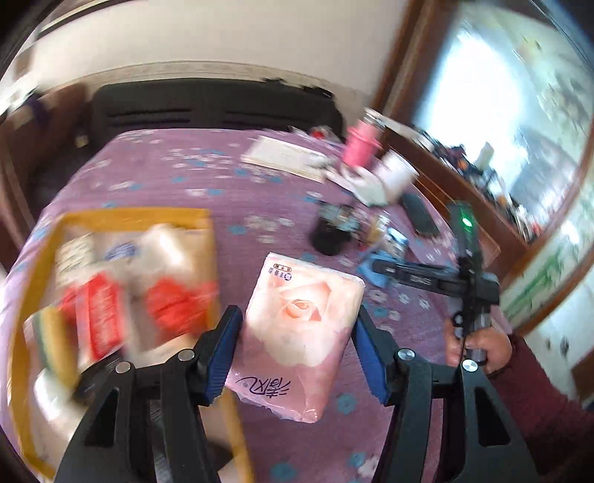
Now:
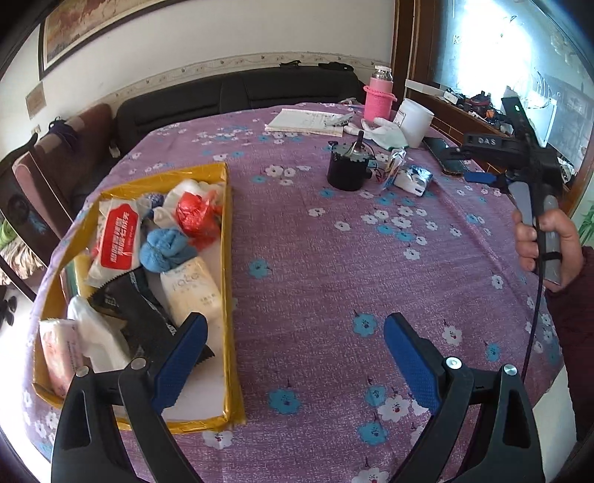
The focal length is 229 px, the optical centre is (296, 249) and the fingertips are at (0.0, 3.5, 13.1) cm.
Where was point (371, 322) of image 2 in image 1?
[351, 401]
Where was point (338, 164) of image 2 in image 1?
[325, 231]
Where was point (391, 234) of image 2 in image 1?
[368, 309]
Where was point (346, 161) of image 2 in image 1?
[334, 230]
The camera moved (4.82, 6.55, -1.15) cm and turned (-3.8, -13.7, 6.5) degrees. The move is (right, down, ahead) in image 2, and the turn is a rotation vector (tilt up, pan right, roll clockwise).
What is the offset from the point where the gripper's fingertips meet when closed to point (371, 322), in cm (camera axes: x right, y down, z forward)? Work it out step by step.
Match in image 1: (351, 401)
Lens distortion: too large to triangulate
Depth: about 18.9 cm
Right of the camera: about 6.7 cm
Down from the camera: about 6.4 cm
Offset = (right, down, depth) - fingertips = (6.7, 6.4, 18.9) - (0.0, 3.5, 13.1) = (6.7, 2.9, 5.8) cm
Between the fingers? no
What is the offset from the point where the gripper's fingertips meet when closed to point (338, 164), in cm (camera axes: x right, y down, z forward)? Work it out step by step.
Match in image 1: (325, 231)
Lens distortion: too large to triangulate
Depth: about 30.5 cm
Right of the camera: about 6.0 cm
Down from the camera: about -12.1 cm
Offset = (right, down, depth) - fingertips = (6.0, -12.1, 30.5) - (0.0, 3.5, 13.1) = (6.0, -15.6, 17.4) cm
Between the fingers? no
